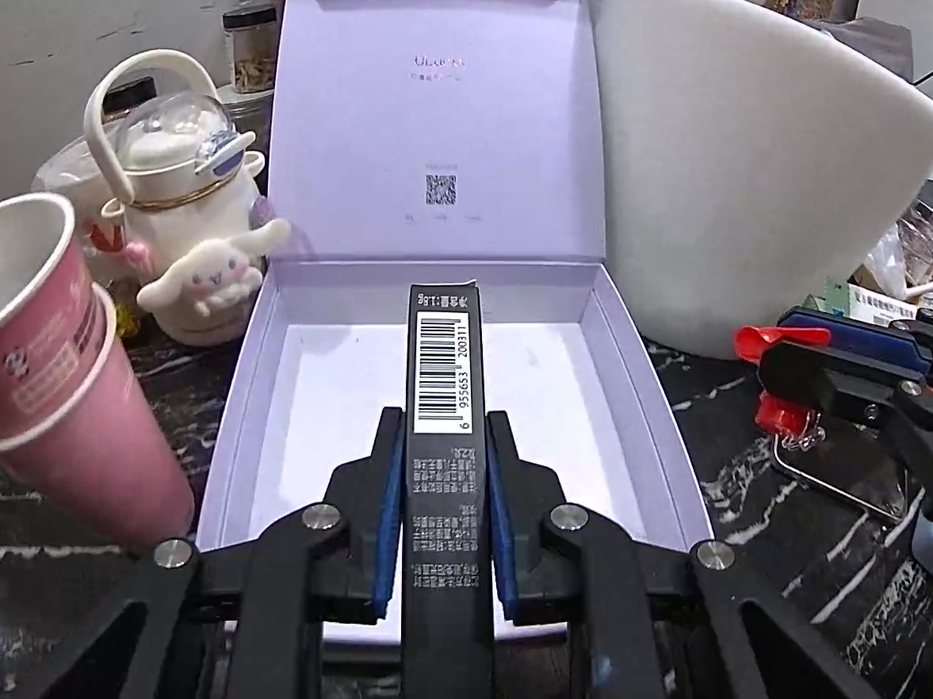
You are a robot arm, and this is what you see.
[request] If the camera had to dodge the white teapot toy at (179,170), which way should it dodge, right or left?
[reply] right
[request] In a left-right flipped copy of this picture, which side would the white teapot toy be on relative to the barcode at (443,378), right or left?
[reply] right
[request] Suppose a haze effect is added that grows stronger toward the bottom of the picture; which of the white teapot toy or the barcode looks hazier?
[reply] the barcode
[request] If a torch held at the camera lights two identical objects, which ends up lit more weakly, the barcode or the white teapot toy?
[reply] the white teapot toy
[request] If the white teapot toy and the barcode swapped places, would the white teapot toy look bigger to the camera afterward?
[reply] yes
